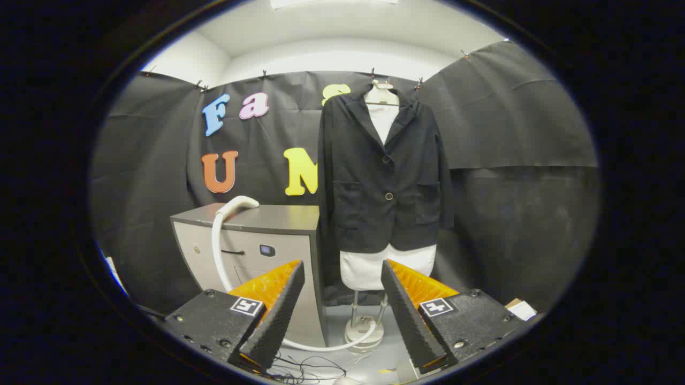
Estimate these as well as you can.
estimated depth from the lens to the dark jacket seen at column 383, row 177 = 50.6 cm.
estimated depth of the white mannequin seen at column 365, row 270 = 48.5 cm.
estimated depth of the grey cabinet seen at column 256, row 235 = 39.5 cm.
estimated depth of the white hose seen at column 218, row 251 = 30.7 cm.
